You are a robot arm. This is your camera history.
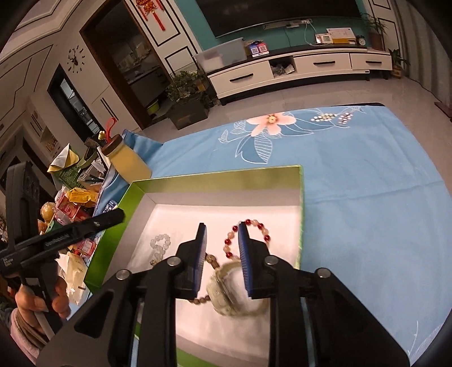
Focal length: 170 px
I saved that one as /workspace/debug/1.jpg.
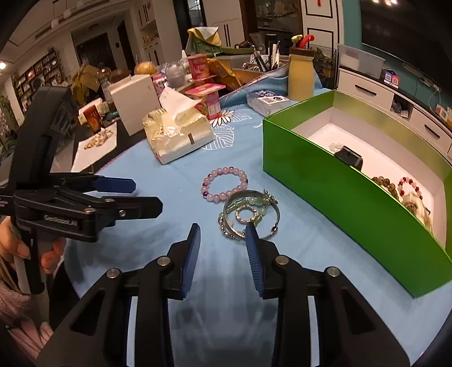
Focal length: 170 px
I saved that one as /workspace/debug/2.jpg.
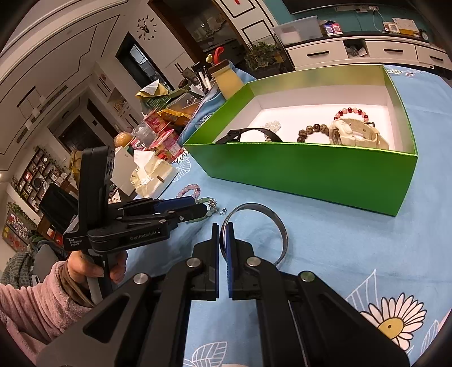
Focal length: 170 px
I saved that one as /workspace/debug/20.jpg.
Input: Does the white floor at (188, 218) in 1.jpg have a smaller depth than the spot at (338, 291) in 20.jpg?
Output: No
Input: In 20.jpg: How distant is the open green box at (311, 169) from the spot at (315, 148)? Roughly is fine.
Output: Approx. 1 inch
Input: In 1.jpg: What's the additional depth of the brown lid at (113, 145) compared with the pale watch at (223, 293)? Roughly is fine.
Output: Approx. 7 inches
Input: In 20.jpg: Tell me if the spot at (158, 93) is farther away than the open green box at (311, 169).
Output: Yes
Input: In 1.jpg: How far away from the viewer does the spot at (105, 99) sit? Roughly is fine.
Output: Approx. 80 inches
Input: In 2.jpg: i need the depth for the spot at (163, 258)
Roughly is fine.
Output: Approx. 3 inches
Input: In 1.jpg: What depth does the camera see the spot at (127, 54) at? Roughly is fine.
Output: Approx. 105 inches
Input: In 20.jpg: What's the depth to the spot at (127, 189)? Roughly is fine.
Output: Approx. 18 inches
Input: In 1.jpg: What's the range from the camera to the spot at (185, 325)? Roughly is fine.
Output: Approx. 6 inches
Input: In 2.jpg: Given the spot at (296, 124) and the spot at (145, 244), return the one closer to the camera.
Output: The spot at (145, 244)
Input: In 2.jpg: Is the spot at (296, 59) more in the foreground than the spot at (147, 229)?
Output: No
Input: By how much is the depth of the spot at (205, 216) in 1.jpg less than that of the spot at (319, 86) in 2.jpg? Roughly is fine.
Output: 6 inches
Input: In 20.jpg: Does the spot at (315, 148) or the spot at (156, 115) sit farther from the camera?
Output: The spot at (156, 115)
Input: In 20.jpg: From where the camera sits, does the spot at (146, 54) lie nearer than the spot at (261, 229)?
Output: No
